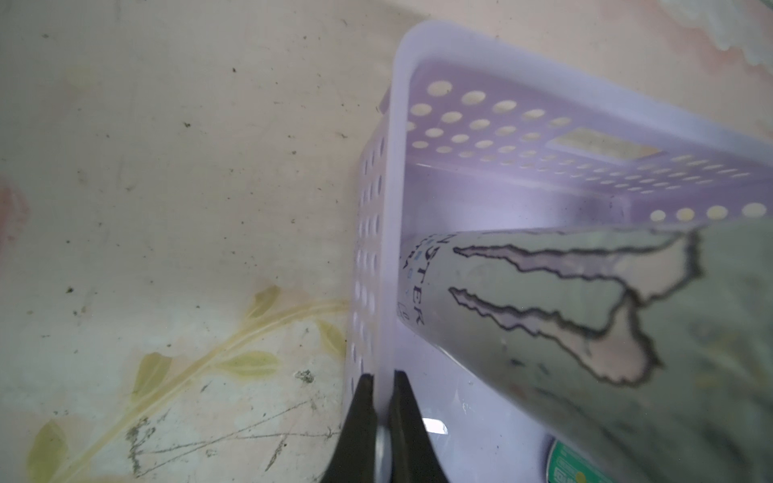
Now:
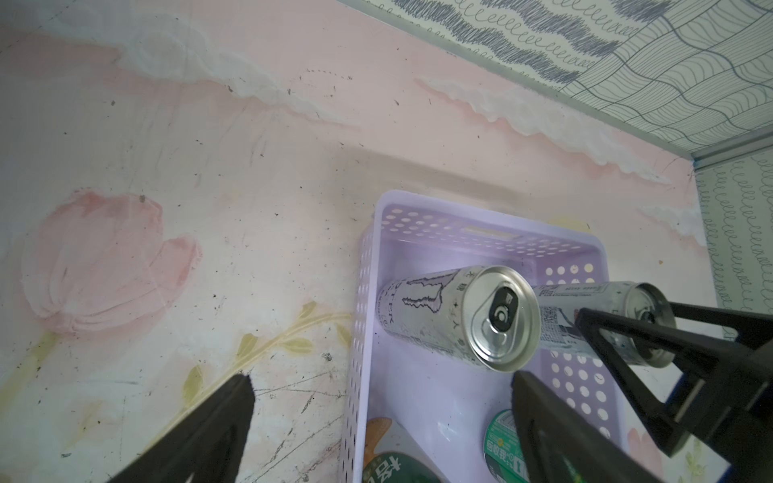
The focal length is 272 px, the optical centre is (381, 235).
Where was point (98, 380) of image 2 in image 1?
out of view
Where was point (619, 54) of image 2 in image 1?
out of view
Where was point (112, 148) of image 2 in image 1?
out of view
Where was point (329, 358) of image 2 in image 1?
[308, 378]
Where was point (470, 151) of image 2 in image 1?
[540, 14]
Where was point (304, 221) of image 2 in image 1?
[247, 138]
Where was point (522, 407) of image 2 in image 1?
on the gripper
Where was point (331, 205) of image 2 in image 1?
[297, 106]
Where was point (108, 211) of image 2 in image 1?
out of view
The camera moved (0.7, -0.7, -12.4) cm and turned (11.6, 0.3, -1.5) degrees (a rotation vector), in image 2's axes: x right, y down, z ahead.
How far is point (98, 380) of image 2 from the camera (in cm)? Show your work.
In image 1: out of view, so can't triangulate
Estimated depth ≈ 20.2 cm
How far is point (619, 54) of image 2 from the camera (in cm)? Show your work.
In image 1: out of view, so can't triangulate
Estimated depth ≈ 39.9 cm
